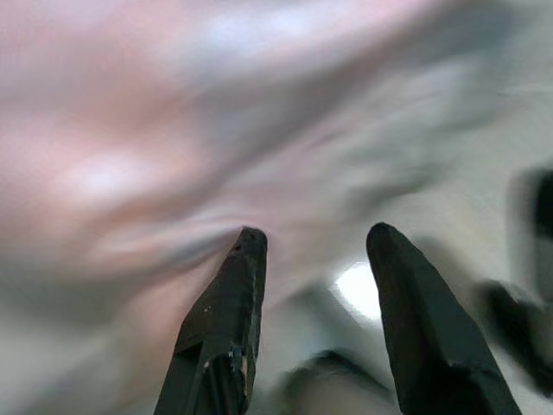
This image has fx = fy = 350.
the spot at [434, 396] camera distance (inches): 2.5
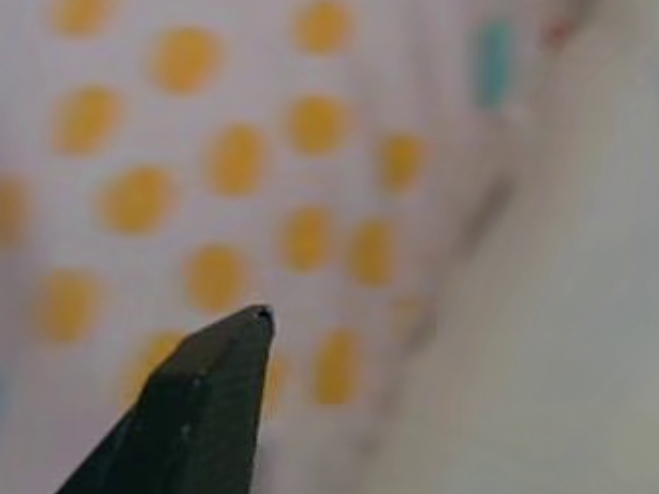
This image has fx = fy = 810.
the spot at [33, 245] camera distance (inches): 6.2
